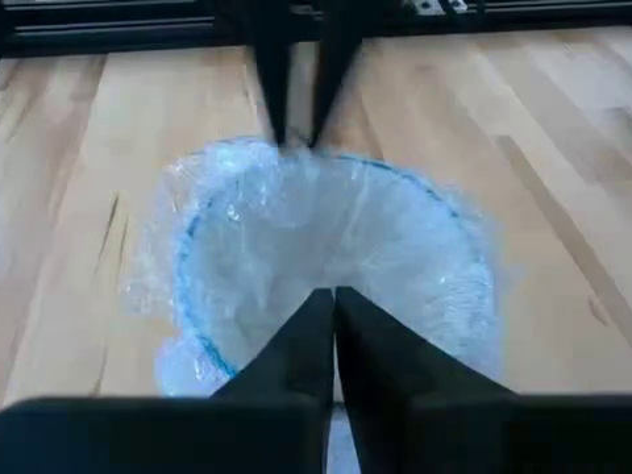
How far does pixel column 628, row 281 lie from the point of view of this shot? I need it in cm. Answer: 24 centimeters
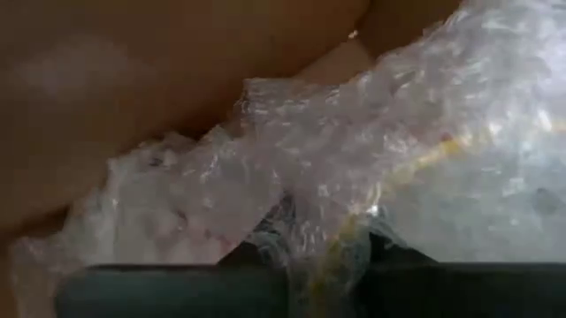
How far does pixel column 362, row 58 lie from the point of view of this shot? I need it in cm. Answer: 25 centimeters
